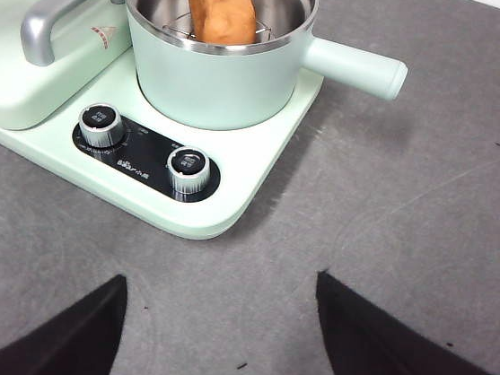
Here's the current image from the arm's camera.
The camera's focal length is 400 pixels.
fingertip-to-orange-brown potato at (222, 9) distance	0.265 m
